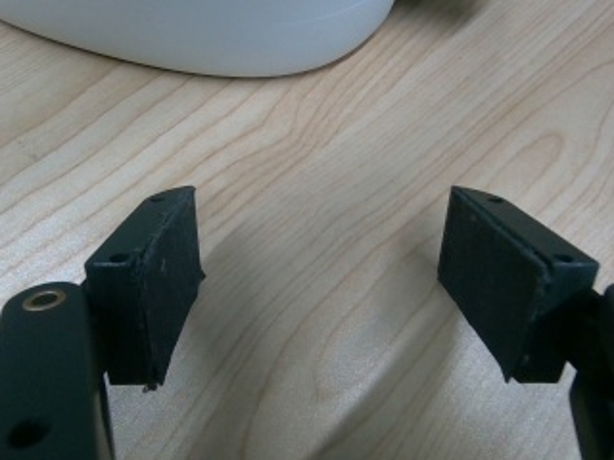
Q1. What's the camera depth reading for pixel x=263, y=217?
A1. ~11.3cm

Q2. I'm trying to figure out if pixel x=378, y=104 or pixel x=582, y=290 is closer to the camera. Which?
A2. pixel x=582, y=290

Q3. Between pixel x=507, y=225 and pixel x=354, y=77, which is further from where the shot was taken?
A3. pixel x=354, y=77

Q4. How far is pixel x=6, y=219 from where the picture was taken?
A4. ~10.9cm

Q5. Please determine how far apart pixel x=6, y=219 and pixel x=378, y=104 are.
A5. ~11.2cm

